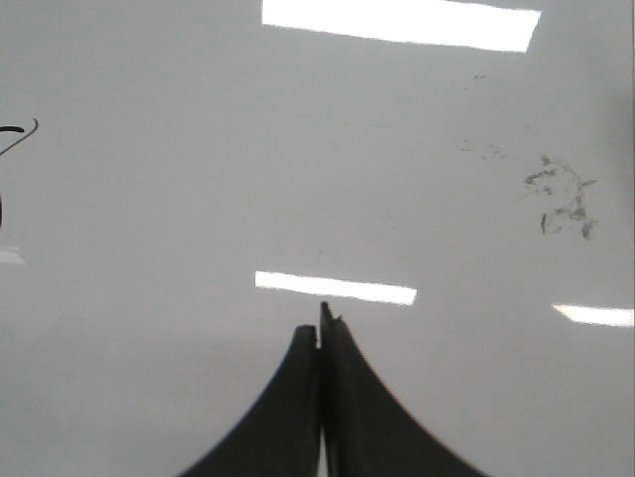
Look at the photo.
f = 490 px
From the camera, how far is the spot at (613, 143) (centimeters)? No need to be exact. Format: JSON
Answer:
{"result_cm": 36}
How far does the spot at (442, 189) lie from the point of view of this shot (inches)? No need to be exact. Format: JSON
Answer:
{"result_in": 14}
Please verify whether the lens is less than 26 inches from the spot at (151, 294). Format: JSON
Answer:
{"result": true}
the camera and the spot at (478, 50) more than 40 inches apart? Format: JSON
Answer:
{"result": false}
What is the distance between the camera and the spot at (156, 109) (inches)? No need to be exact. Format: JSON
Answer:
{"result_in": 14}
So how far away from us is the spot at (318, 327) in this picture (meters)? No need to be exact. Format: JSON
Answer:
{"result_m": 0.33}
